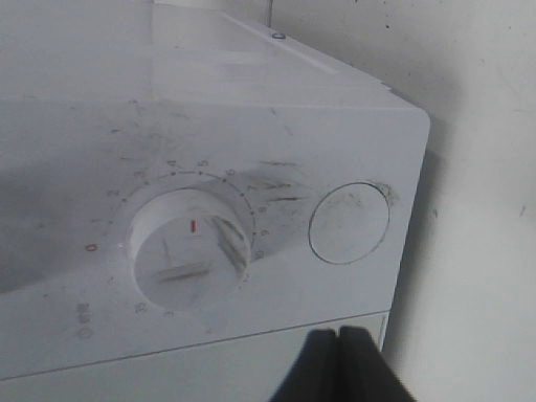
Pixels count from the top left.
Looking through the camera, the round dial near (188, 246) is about 16.1 cm away.
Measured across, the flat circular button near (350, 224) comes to 3.5 cm.
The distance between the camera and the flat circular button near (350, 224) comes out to 20.5 cm.
